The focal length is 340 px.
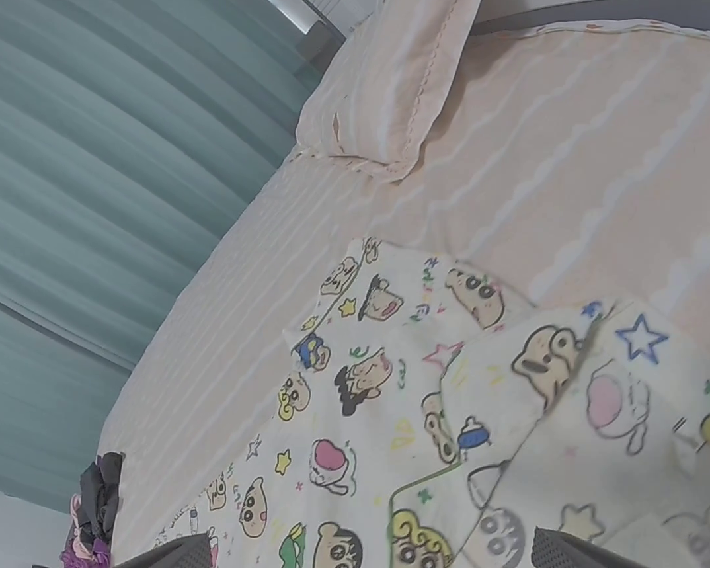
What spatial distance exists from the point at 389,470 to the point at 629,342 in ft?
0.529

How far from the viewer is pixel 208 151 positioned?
141.5 cm

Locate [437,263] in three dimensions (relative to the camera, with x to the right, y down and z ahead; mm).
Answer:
(62, -17, 259)

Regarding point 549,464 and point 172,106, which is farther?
point 172,106

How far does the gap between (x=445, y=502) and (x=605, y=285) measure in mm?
160

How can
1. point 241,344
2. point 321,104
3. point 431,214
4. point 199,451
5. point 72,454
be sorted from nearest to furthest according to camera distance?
point 431,214
point 199,451
point 241,344
point 321,104
point 72,454

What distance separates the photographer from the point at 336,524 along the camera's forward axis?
0.193m

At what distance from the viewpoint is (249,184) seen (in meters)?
1.526

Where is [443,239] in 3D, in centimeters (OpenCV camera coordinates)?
(8.1, -4.3, 31.6)

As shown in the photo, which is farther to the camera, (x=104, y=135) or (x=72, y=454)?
(x=72, y=454)

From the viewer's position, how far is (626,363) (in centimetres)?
14.4

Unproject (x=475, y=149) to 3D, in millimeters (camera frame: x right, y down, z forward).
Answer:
(133, -155, 376)

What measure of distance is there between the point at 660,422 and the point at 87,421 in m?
2.315

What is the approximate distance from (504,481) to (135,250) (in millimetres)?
1692

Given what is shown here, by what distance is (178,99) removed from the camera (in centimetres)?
129.5

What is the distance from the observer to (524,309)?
0.204 meters

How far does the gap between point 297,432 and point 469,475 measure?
171mm

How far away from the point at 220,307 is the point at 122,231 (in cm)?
102.4

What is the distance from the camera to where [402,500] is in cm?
16.3

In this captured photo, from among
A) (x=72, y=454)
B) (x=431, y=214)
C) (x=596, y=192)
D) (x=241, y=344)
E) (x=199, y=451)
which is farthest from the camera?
(x=72, y=454)

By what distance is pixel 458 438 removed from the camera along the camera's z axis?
17.3 cm

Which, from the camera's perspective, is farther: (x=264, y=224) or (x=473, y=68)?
(x=264, y=224)

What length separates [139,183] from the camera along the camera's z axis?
1.345 metres
